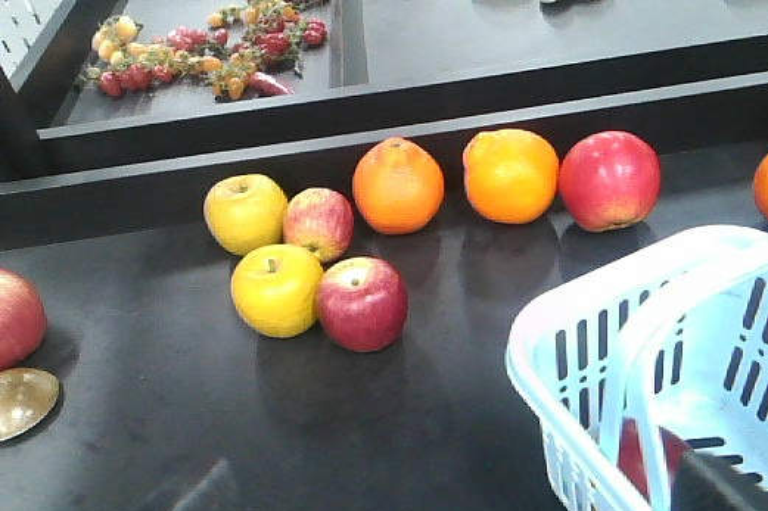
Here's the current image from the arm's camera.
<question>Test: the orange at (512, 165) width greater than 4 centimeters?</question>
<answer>yep</answer>
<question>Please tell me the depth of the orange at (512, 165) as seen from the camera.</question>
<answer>about 68.0 centimeters</answer>
